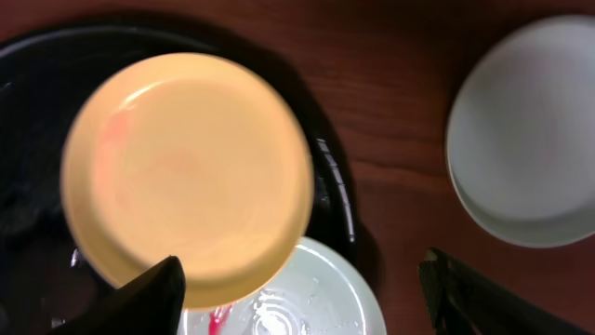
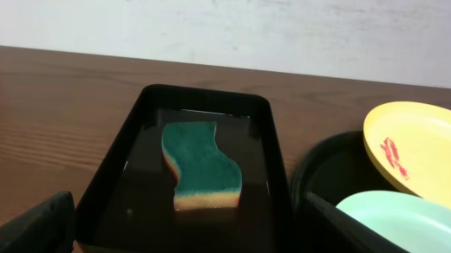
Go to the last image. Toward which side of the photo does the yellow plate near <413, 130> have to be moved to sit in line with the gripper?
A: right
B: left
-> B
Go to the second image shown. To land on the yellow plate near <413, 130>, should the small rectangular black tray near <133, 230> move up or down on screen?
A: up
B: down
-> A
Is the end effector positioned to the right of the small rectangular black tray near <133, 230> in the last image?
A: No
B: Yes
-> B
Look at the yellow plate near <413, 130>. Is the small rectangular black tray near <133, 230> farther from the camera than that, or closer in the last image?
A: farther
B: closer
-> B
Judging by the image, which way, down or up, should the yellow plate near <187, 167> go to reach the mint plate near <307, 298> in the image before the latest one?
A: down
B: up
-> A
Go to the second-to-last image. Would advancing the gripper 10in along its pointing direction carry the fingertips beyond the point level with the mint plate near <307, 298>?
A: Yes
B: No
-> A
